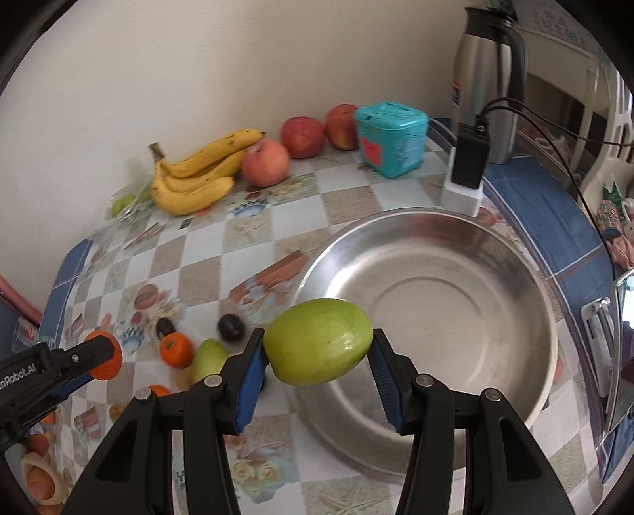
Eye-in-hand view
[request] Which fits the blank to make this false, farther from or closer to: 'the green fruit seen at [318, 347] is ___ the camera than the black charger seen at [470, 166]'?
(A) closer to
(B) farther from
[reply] (B) farther from
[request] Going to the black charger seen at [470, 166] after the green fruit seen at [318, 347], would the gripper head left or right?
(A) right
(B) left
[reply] (A) right
